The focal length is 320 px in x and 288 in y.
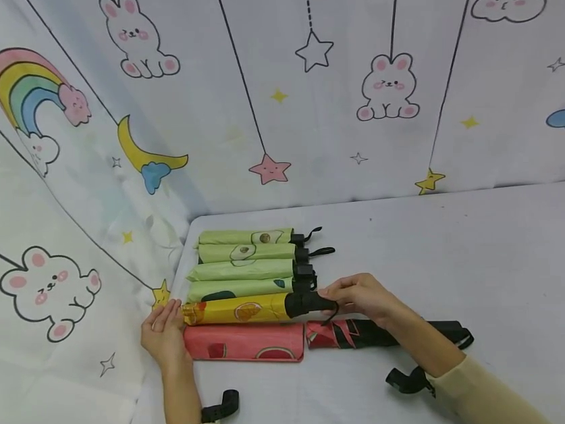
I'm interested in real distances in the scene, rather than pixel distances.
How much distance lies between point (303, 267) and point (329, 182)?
25.3 centimetres

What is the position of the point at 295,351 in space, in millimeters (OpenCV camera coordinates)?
(23, 277, 563)

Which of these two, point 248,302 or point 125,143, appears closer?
point 248,302

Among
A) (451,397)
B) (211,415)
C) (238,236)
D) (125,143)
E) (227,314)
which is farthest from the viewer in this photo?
(238,236)

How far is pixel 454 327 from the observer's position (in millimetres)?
548

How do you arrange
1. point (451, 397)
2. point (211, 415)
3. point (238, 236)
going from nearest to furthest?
point (451, 397)
point (211, 415)
point (238, 236)

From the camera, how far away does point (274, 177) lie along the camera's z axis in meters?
0.784

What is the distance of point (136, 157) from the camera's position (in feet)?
2.291

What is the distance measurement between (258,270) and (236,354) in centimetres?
18.2

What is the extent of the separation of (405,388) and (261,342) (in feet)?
0.806

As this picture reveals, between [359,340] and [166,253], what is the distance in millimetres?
481

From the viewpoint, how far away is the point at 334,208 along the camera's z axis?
84.6 centimetres

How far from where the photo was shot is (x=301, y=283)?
26.02 inches

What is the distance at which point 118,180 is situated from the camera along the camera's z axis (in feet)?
1.982

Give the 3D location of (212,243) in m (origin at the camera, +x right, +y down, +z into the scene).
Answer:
(-0.171, 0.085, 0.769)

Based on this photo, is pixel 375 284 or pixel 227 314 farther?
pixel 227 314

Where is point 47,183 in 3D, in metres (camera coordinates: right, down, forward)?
(-0.317, -0.043, 0.423)

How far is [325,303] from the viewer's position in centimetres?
54.7

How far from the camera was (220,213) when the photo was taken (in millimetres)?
900

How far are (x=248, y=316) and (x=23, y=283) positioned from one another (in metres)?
0.344

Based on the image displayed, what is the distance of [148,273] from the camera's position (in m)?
0.661

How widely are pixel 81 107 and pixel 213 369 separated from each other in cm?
56.6
